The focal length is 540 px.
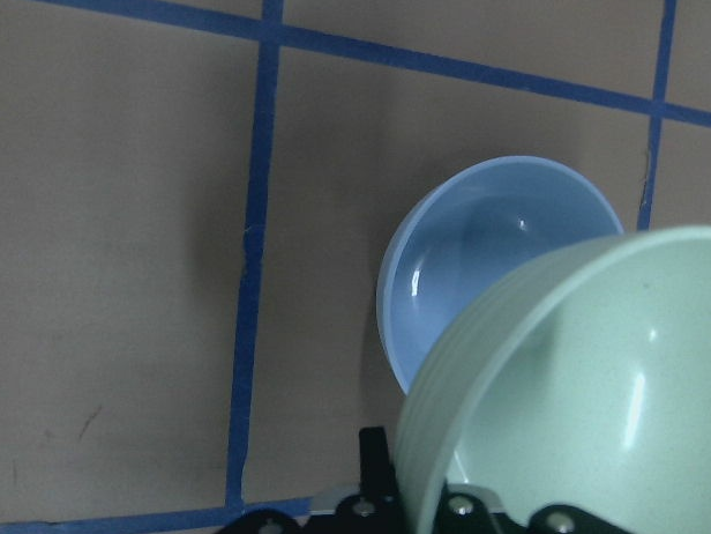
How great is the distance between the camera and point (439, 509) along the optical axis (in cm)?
11.2

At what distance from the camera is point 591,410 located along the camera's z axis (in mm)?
199

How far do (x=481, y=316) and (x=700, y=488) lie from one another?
118 millimetres

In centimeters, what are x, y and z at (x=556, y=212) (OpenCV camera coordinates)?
(10.3, -2.8, 27.4)

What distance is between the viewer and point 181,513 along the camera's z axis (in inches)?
10.49

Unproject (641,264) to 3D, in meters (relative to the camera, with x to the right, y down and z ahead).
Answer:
(0.092, -0.001, 0.172)

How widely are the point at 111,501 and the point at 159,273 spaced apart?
0.112 metres

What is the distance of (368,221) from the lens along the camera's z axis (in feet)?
0.917

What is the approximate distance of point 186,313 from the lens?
0.257 meters

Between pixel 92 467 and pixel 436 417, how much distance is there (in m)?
0.198

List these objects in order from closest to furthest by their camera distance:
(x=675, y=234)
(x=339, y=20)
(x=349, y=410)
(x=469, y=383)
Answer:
(x=469, y=383)
(x=675, y=234)
(x=339, y=20)
(x=349, y=410)

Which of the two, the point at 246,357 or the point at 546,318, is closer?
the point at 546,318

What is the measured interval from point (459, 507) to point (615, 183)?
0.894 feet

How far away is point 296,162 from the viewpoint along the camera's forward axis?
26.5 cm

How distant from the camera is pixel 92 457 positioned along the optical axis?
251mm

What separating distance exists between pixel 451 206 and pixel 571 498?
0.137 metres

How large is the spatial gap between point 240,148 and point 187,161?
0.083 ft

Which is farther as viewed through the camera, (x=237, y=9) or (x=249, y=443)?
(x=249, y=443)

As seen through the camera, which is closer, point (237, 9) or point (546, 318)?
point (546, 318)

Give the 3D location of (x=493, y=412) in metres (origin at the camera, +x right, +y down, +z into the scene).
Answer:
(0.049, 0.052, 0.191)

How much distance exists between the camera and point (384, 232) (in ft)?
0.927

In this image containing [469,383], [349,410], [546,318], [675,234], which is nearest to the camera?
[469,383]

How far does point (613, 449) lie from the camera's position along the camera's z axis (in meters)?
0.199
